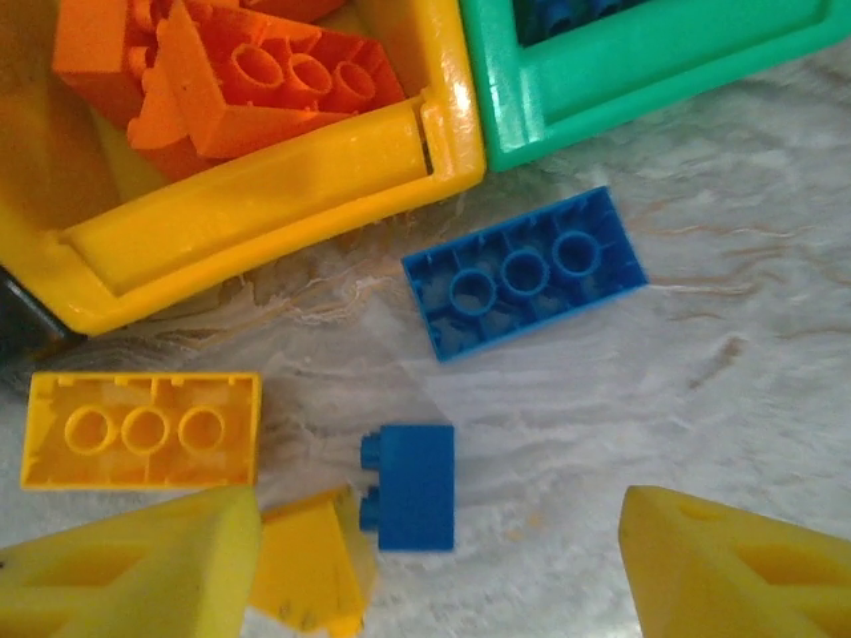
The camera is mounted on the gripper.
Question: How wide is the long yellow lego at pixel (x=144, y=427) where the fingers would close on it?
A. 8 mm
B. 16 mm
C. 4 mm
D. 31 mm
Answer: D

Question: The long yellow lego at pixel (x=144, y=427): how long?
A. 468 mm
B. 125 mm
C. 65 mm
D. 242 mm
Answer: C

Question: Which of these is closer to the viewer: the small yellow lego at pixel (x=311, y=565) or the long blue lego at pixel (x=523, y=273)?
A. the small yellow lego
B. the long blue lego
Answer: A

